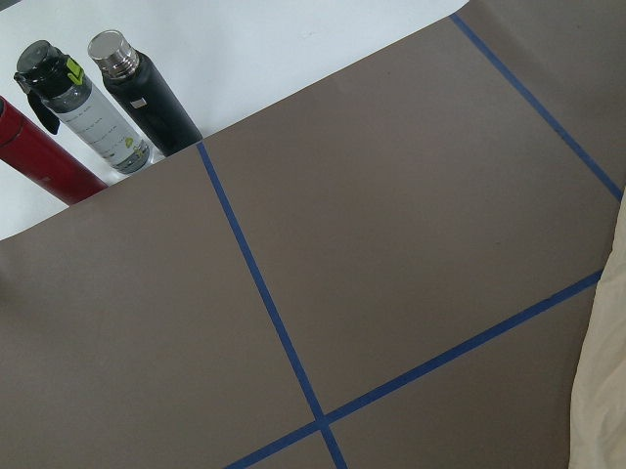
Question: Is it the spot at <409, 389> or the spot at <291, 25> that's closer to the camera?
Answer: Should be the spot at <409, 389>.

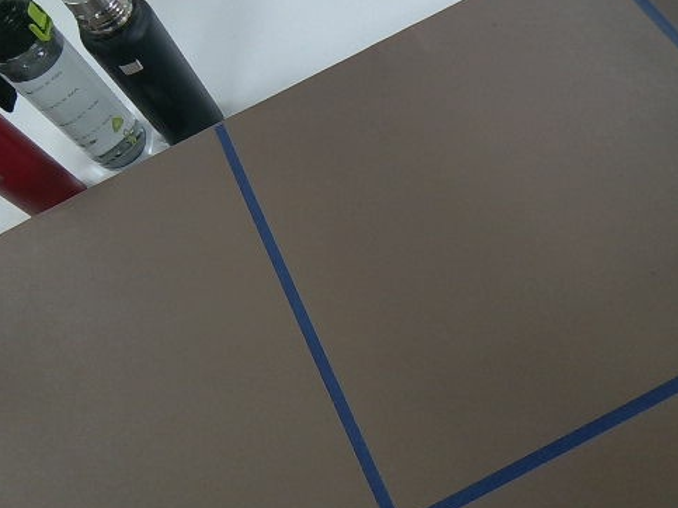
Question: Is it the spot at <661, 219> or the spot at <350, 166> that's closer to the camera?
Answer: Should be the spot at <661, 219>.

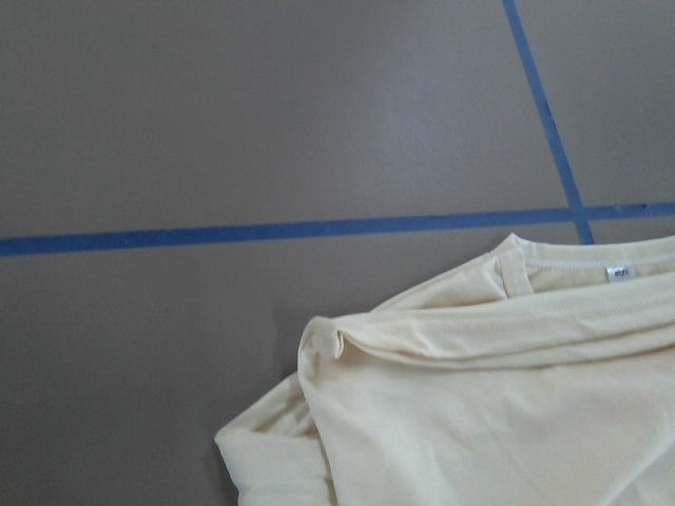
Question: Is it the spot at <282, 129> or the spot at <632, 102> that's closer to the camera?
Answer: Should be the spot at <282, 129>.

